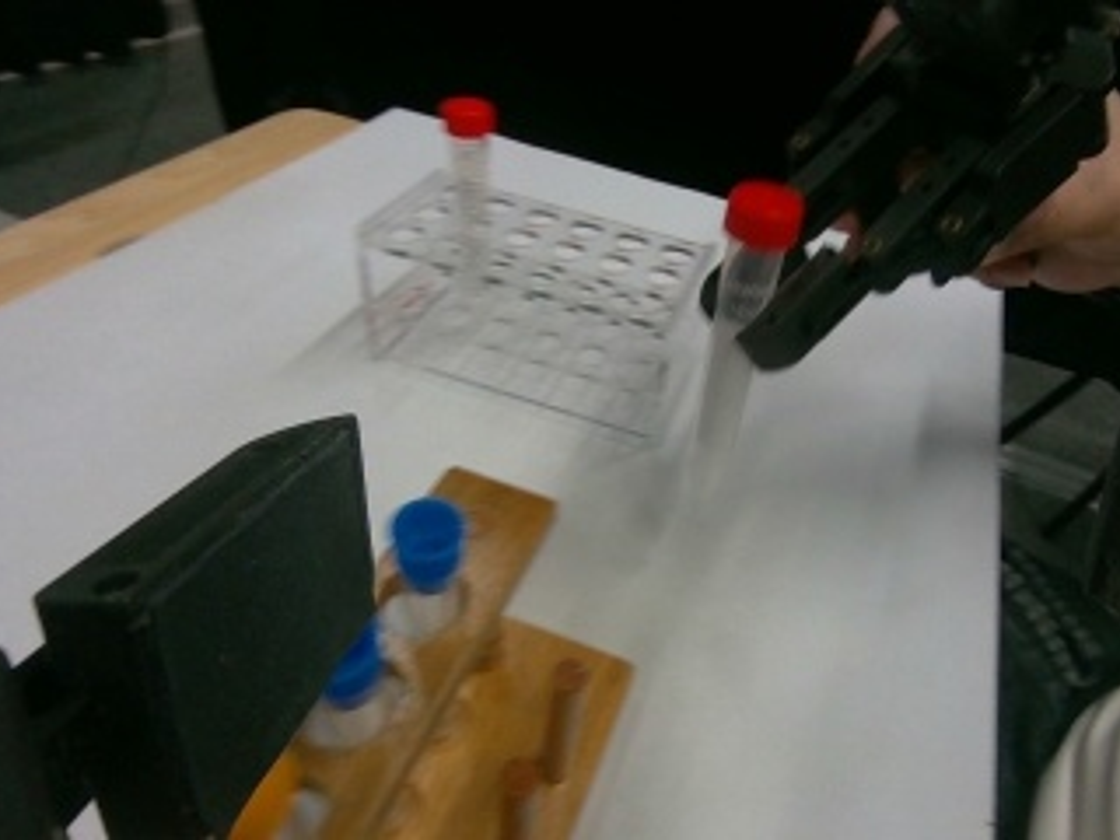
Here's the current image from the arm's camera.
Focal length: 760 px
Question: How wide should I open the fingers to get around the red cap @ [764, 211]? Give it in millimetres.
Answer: 19 mm, roughly.

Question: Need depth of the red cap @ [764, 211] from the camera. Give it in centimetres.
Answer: Depth: 20.4 cm.

